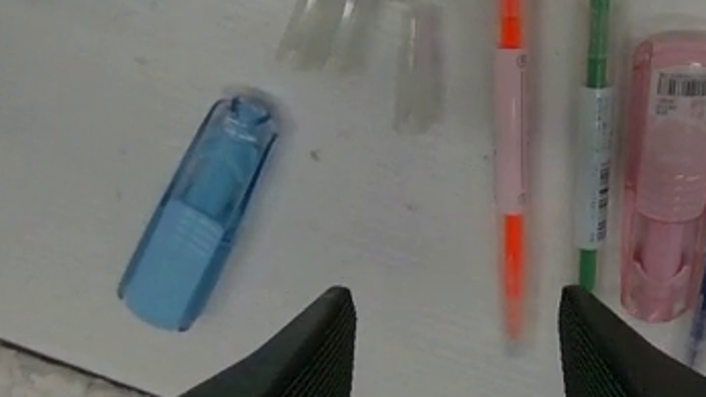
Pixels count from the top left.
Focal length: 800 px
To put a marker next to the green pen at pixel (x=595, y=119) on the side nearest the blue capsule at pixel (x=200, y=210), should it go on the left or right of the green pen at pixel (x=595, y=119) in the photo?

Left.

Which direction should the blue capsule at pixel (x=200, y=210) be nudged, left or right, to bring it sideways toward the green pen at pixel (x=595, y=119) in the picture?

Right.

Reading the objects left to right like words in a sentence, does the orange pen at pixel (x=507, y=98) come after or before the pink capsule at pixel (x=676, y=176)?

Before.

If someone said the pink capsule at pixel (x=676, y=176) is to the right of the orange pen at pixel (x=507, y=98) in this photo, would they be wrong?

No.

